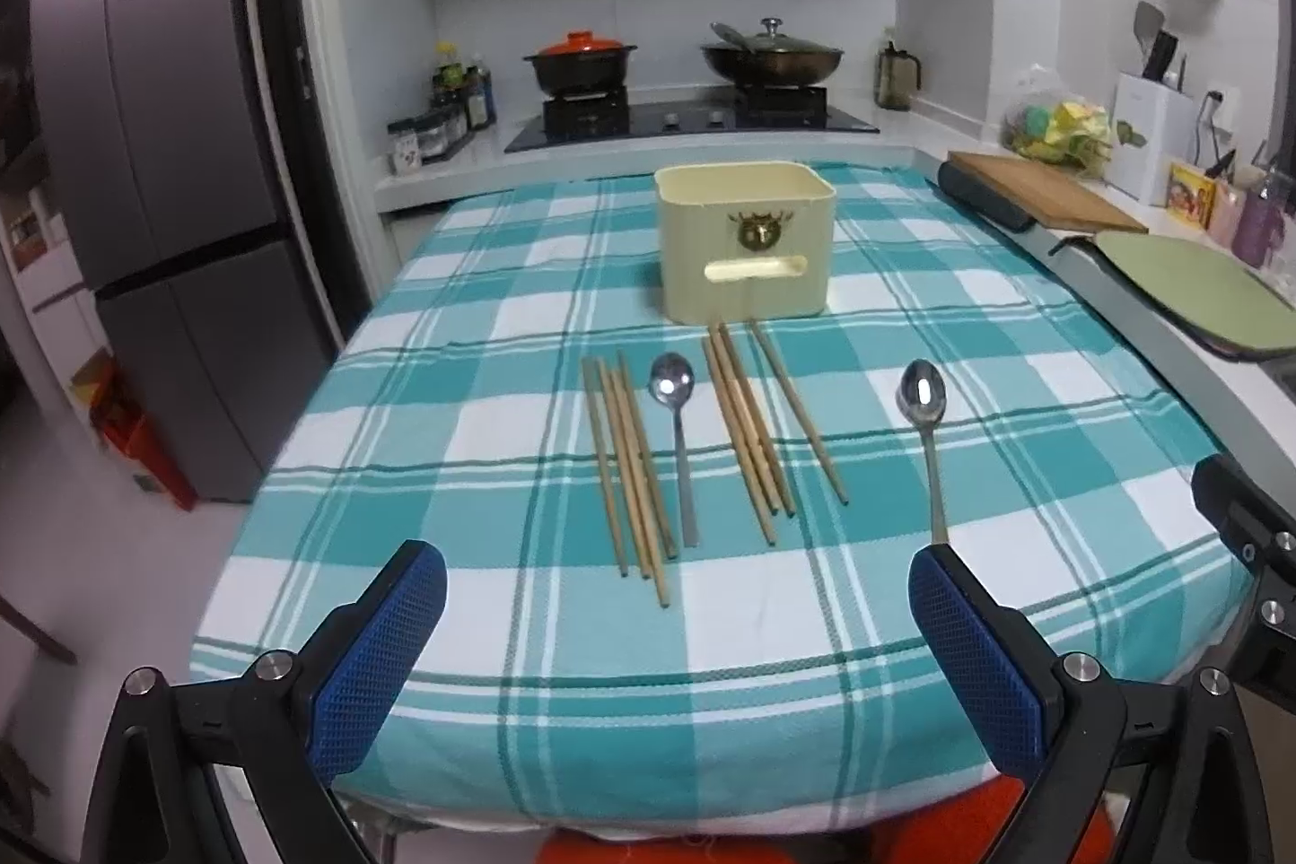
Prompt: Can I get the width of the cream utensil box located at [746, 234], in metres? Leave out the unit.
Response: 0.158

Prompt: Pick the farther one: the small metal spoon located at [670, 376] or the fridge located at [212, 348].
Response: fridge

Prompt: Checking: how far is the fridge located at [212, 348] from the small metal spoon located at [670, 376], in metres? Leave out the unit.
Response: 1.215

